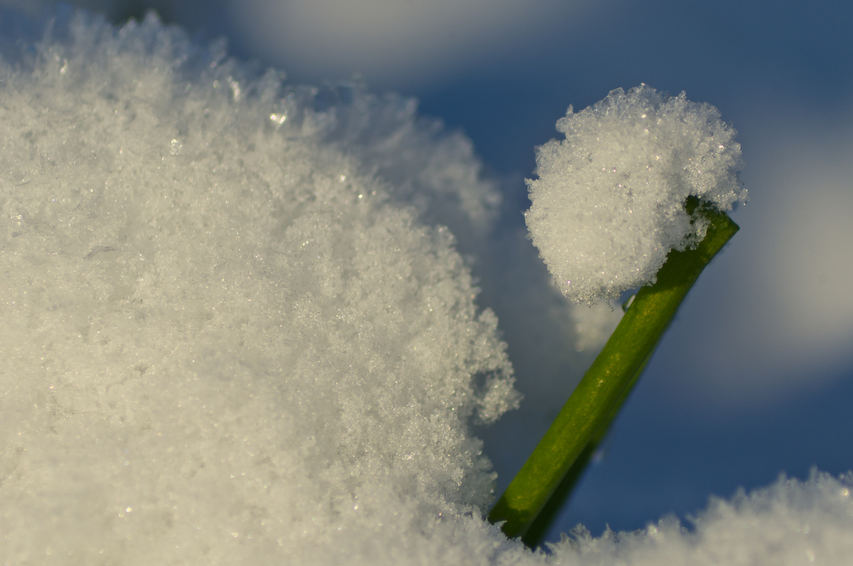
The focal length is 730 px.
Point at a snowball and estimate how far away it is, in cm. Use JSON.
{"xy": [628, 189], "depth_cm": 6.4}
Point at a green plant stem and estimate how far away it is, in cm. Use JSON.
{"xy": [606, 382], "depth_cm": 6.3}
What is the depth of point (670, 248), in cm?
6.4
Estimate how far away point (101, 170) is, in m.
0.073
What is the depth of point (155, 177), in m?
0.073
